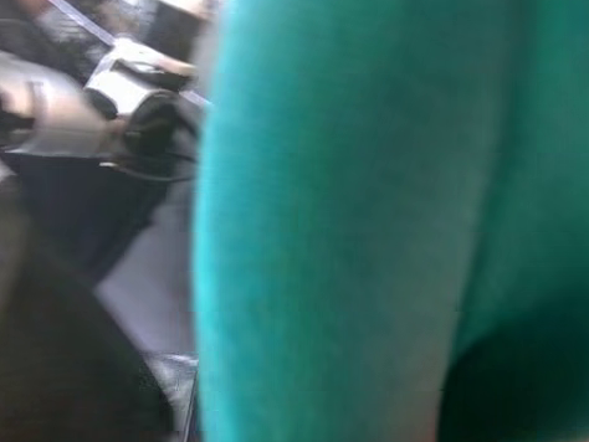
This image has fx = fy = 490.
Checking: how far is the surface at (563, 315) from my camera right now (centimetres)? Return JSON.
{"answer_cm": 6.4}
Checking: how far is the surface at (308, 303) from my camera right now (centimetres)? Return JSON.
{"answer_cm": 5.4}
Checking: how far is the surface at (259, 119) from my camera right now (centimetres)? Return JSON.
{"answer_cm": 5.7}
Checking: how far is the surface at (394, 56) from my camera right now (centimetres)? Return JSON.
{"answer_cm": 5.2}
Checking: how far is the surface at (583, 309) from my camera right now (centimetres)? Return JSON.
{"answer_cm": 6.2}
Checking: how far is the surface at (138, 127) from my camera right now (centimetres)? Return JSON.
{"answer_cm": 39.5}
